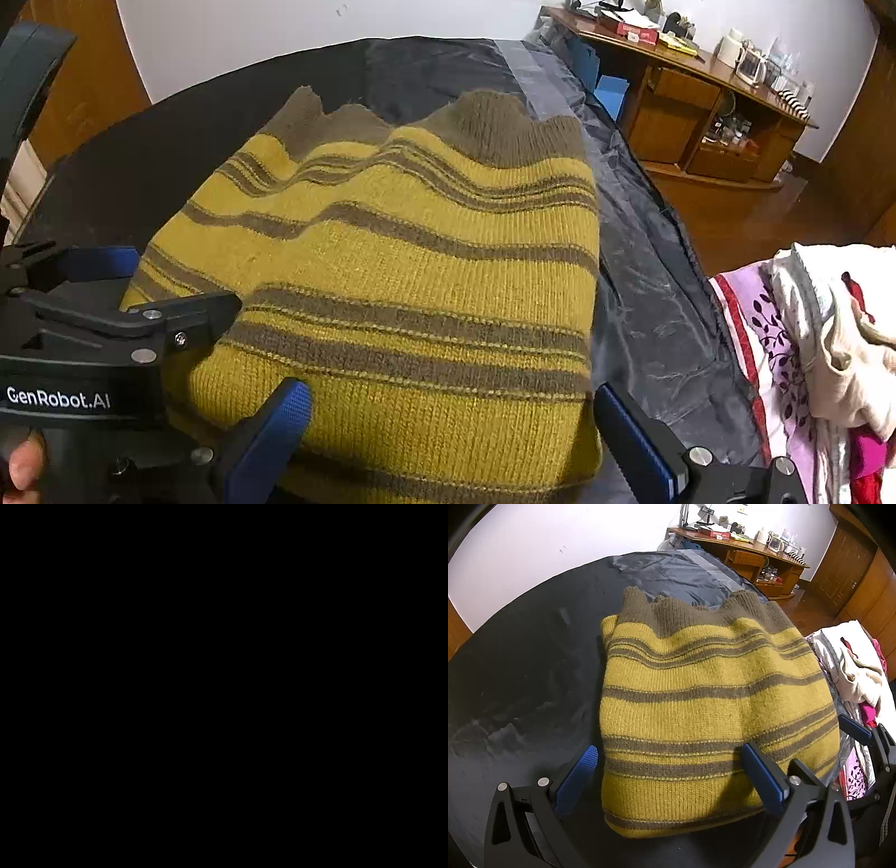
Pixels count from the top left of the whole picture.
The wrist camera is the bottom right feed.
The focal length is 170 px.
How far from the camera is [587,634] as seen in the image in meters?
0.22

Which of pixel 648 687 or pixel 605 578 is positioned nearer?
pixel 648 687

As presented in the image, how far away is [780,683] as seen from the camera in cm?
13.0

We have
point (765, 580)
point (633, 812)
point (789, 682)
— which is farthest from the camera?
point (765, 580)

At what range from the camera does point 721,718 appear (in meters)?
0.12

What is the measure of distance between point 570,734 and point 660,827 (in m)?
0.13

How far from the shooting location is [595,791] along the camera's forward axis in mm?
139

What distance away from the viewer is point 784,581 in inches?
57.61

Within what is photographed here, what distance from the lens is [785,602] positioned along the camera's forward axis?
166.4 centimetres

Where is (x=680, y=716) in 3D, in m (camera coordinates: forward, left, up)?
(0.126, -0.007, -0.017)

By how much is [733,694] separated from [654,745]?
74mm

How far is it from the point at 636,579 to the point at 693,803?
1.200 feet

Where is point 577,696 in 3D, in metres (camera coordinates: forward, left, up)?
(0.176, 0.106, -0.005)

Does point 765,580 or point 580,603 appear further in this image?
point 765,580

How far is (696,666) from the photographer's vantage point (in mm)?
146

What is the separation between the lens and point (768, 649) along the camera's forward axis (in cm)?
14.5

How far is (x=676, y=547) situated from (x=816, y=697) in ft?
5.14

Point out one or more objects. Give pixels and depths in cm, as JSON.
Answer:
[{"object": "shiny grey-blue cloth", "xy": [672, 577], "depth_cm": 29.9}, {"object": "folded yellow knit sweater", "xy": [700, 700], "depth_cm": 13.0}]
